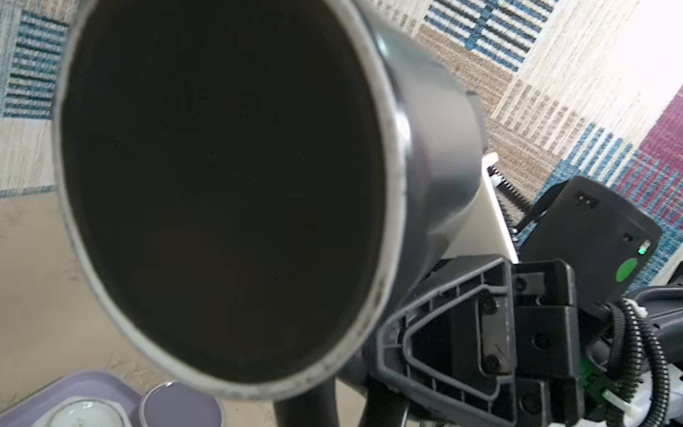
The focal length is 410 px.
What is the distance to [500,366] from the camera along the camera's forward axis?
0.163 m

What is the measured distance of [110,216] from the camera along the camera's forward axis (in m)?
0.088

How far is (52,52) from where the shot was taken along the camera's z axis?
648 mm

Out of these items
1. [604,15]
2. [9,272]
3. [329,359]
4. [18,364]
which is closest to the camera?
[329,359]

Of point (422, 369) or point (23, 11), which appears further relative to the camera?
point (23, 11)

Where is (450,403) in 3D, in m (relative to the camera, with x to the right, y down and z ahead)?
(0.040, 0.066, 0.146)

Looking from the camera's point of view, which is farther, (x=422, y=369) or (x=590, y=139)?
(x=590, y=139)

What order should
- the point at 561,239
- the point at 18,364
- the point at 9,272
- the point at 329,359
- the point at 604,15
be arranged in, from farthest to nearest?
the point at 604,15
the point at 9,272
the point at 18,364
the point at 561,239
the point at 329,359

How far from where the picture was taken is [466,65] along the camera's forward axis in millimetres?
646

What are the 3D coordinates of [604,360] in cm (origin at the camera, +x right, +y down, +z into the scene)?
(17.8, 9.3, 26.8)

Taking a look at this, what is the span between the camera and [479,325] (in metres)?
0.167

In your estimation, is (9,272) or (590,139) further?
(590,139)

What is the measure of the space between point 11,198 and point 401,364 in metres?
0.728

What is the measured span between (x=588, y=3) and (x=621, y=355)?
1.658ft

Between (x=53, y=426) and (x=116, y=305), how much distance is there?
0.255 m

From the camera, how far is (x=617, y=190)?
616mm

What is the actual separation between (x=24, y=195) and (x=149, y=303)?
74.4 cm

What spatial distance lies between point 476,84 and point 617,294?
1.556ft

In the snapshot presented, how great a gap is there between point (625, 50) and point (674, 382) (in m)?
0.426

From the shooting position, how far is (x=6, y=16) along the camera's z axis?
1.883 ft

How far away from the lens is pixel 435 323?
17.0cm

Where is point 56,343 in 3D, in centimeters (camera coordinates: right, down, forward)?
(-31.8, 13.7, 46.3)

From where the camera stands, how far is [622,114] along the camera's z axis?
60.0cm
